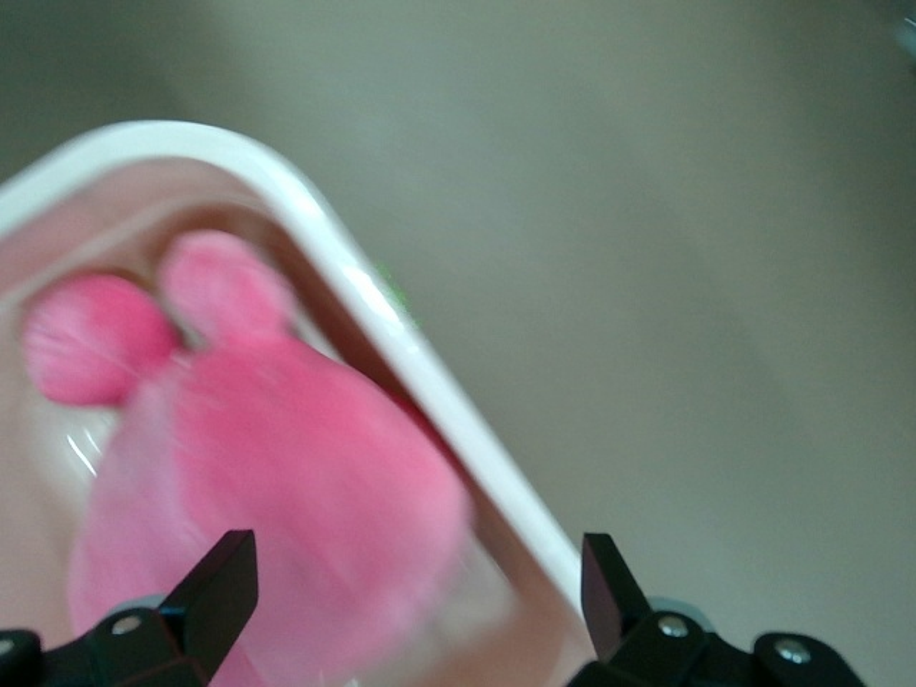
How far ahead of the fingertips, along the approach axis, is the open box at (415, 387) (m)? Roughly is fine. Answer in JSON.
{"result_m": 0.05}
